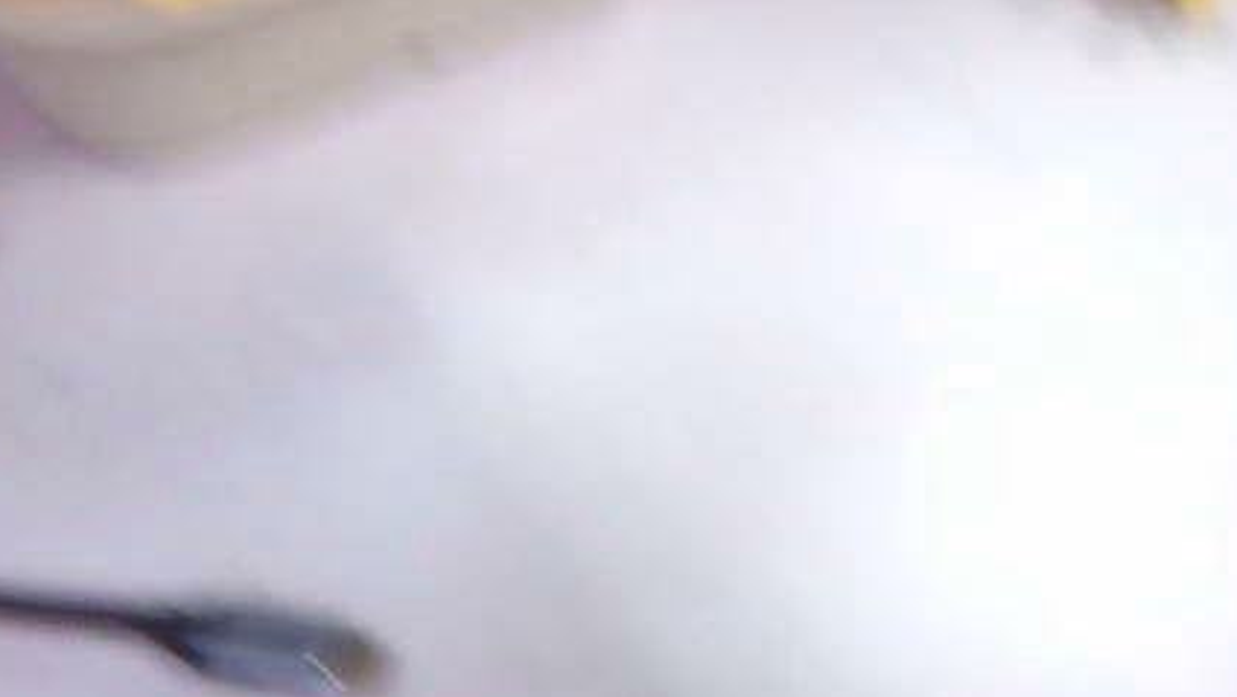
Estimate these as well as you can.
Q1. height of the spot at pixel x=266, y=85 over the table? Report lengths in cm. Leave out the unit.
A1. 1.7

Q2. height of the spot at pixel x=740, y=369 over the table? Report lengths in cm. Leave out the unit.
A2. 0.0

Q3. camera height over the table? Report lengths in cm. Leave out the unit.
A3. 18.9

